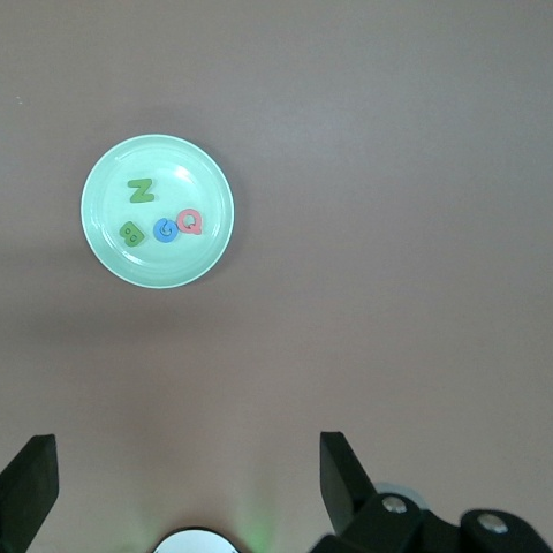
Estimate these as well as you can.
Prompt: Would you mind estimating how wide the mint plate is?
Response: roughly 199 millimeters

